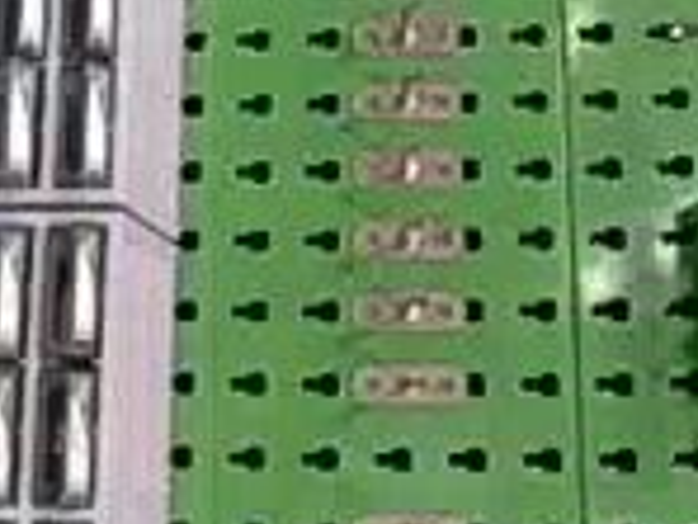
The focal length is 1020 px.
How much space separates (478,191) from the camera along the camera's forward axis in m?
0.725

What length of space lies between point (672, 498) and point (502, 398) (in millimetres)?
127

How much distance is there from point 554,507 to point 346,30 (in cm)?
36.4

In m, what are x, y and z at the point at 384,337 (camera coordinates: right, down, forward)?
(0.024, 0.051, 0.715)

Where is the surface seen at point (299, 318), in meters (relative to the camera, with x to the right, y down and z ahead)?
(-0.035, 0.038, 0.719)

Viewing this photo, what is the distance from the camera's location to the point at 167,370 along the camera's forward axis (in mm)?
700

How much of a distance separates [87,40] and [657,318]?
41.9 centimetres

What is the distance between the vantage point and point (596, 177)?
724mm

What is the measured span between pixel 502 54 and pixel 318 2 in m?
0.141

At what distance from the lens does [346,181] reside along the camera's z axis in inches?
28.74

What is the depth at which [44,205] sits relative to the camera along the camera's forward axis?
578 millimetres

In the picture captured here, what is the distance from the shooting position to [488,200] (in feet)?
2.378

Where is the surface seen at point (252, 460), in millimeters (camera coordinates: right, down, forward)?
(-68, 137, 724)

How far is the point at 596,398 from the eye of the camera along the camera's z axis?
0.704 meters

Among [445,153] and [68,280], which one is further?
[445,153]

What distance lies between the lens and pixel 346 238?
72.5 cm

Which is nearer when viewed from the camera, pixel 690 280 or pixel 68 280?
pixel 68 280

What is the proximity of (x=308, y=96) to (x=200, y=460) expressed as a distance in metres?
0.268

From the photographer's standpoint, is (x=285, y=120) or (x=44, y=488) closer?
(x=44, y=488)

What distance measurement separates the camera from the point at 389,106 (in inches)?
28.97

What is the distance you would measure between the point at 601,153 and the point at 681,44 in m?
0.100
